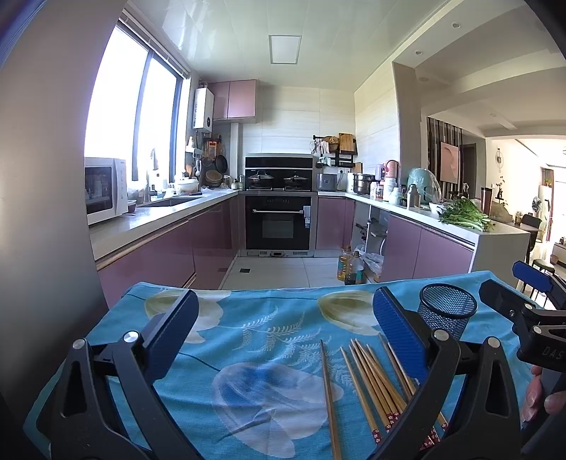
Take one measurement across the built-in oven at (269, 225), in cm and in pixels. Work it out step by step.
Physical size: about 77.2 cm
Endpoints: (246, 225), (311, 225)
Apparent size = 311 - 246 = 65 px
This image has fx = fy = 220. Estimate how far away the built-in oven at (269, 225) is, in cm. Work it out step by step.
Distance from the camera = focal length * physical size / apparent size = 220 * 77.2 / 65 = 261.3 cm
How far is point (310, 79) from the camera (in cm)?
238.0
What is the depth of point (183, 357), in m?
0.24
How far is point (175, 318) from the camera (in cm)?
8.4
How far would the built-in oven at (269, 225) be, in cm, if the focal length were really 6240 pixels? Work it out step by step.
Distance from the camera = focal length * physical size / apparent size = 6240 * 77.2 / 65 = 7411.2 cm
